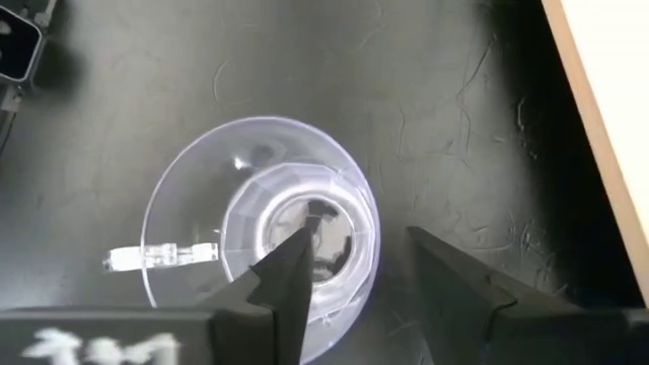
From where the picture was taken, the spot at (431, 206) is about 0.166m away.
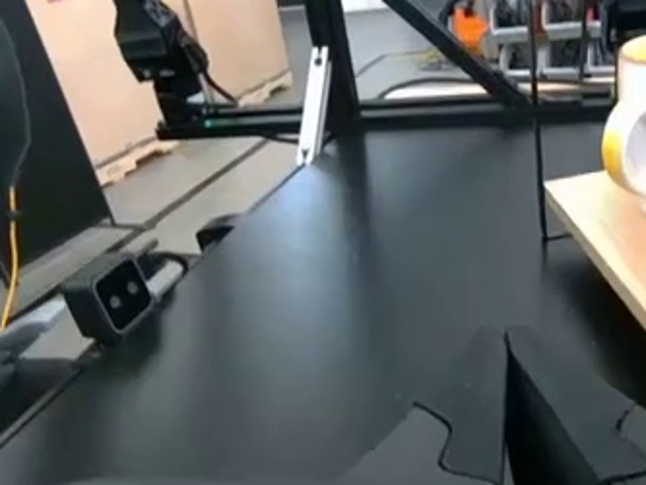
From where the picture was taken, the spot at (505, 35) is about 2.110m away.
